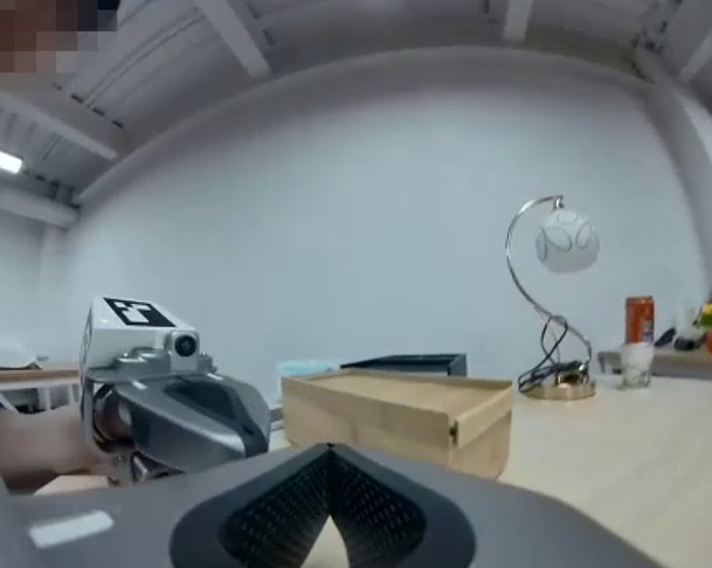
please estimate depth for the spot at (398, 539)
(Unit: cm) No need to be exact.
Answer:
5
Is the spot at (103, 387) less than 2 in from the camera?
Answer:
no
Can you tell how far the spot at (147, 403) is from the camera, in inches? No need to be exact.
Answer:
4
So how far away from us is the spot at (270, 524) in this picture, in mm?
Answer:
54
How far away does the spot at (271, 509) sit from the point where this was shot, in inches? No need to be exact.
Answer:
2
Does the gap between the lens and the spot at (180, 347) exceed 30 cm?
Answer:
no
